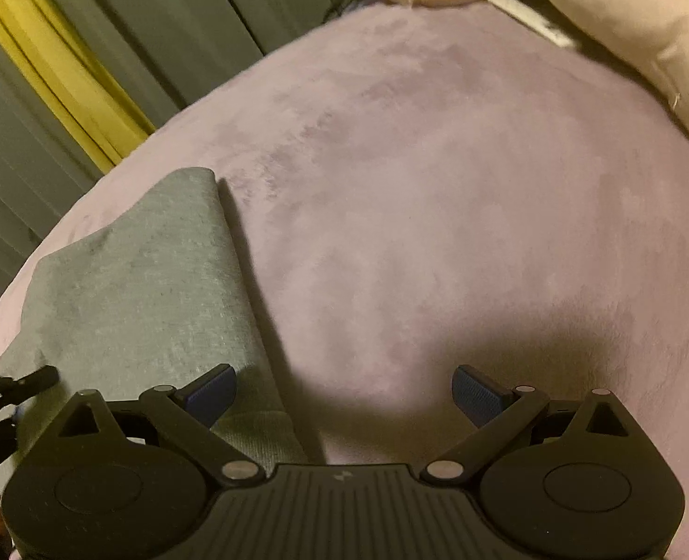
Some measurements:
Query: I want to know how far point [380, 254] is from the camera. (Unit: centimeters) Digits only.
Result: 20.6
Query: From where this photo was taken, how far away is point [409, 148]? (Unit: centimeters) Digits only.
Result: 24.4
Query: What's the camera depth reading for point [337, 343]? (Unit: centimeters) Digits only.
Result: 18.7
Query: Taking depth into account, what's the distance between point [380, 254] and point [337, 343]? (Unit: centimeters) Digits only.
Result: 5.9
